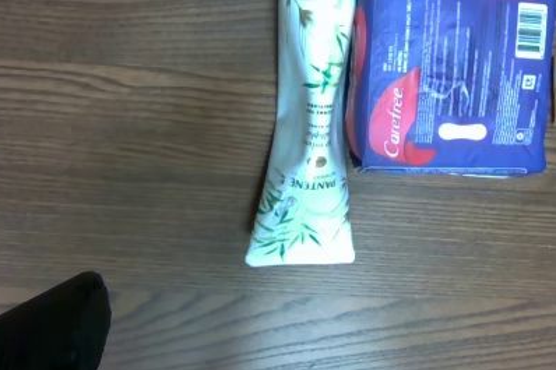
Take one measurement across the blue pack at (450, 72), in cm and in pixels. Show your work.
Physical size ≈ 12.1 cm
Opposite edges: (353, 65), (550, 80)
Size in pixels = √((550 − 353)² + (80 − 65)²) = 198 px
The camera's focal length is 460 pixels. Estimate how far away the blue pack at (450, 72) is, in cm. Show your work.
Depth = focal length × physical size / size in pixels = 460 × 12.1 / 198 = 28.1 cm
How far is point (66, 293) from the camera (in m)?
0.081
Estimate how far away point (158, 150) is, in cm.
31.5
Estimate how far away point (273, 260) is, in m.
0.312
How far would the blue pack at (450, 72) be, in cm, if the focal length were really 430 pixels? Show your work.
Depth = focal length × physical size / size in pixels = 430 × 12.1 / 198 = 26.3 cm
